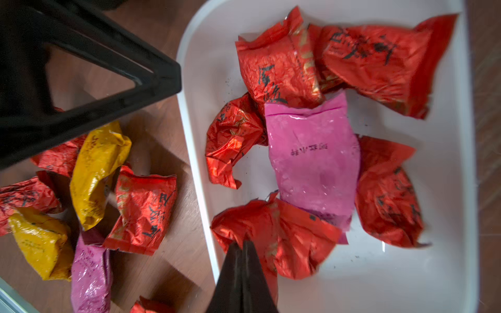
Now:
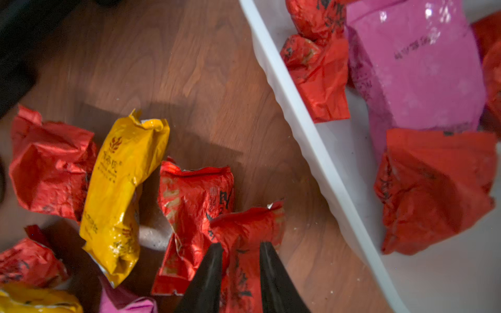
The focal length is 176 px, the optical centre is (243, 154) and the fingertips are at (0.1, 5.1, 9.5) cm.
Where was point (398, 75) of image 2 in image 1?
[290, 167]
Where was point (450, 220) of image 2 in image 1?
[293, 270]
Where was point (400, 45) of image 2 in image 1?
[300, 144]
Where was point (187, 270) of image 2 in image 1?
[130, 238]
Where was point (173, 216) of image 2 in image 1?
[121, 205]
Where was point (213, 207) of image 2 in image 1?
[154, 203]
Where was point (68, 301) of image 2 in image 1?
[57, 229]
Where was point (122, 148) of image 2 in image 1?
[95, 149]
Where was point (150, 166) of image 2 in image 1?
[112, 168]
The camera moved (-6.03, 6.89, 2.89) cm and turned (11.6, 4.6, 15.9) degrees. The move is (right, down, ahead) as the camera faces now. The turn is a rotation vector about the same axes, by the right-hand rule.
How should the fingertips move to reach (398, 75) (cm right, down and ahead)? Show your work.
Match in image 1: (290, 167)
Lens distortion: small
With the camera's turn undone = (290, 167) rotated by (-11.6, -4.6, -15.9) degrees = (283, 191)
Parallax in y = 191 - 75 = 116 px
Pixels from centre = 191 - 154 = 37 px
Depth = (focal length × move down - pixels from centre × move ahead) / parallax = (176 × 6.89 - 37 × 2.89) / 116 = (1212.64 - 106.93) / 116 = 1105.71 / 116 = 9.5 cm
Right of the camera ≈ 8.4 cm
Down from the camera ≈ -4.0 cm
Offset = (right, down, depth) - fingertips = (8.4, -4.0, 9.5) - (0.1, 5.1, 9.5) = (8.3, -9.1, 0.0) cm
Between the fingers? no
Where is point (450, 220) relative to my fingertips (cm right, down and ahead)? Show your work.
Match in image 1: (293, 270)
Lens distortion: small
With the camera's turn undone = (293, 270) rotated by (-11.6, -4.6, -15.9) degrees = (324, 304)
Parallax in x = 324 - 450 = -126 px
Pixels from centre = 324 - 243 = 81 px
Depth = (focal length × move right - pixels from centre × move ahead) / parallax = (176 × (-6.03) - 81 × 2.89) / (-126) = (-1061.28 - 234.09) / (-126) = -1295.37 / (-126) = 10.3 cm
Right of the camera ≈ 12.2 cm
Down from the camera ≈ 3.6 cm
Offset = (right, down, depth) - fingertips = (12.2, 3.6, 10.3) - (0.1, 5.1, 9.5) = (12.1, -1.5, 0.8) cm
Between the fingers? no
